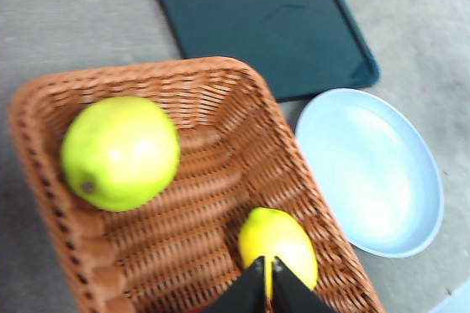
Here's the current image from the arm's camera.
Input: Left or right: in which direction does the brown wicker basket at <145, 264> need to move to be horizontally centred, with the camera kept still?
a. left
b. right
Output: b.
Input: If the brown wicker basket at <145, 264> were slid to the blue-grey plate at <372, 162>, which way would it move in the image, down or up?
a. up
b. down
Output: a.
Input: Across the image, toward the brown wicker basket at <145, 264>, which way does the lemon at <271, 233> need to go? Left or right?
a. left
b. right
Output: a.
